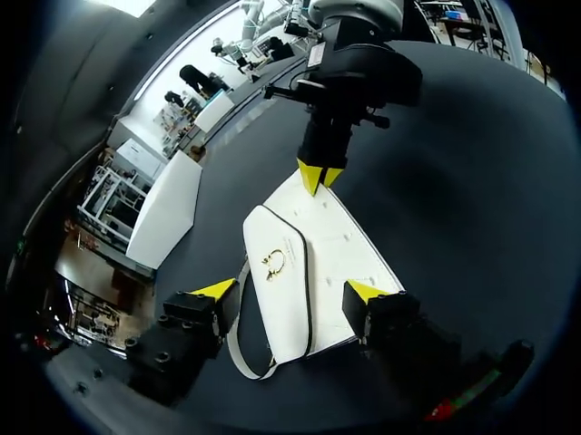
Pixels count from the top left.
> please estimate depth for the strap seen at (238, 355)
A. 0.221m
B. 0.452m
A. 0.221m
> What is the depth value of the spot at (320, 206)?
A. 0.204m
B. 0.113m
A. 0.204m
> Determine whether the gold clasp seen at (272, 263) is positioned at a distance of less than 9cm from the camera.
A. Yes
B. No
B. No
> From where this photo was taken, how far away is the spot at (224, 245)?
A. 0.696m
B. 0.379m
B. 0.379m
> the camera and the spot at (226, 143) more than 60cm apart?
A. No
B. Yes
B. Yes
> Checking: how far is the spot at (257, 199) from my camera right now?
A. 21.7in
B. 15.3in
B. 15.3in
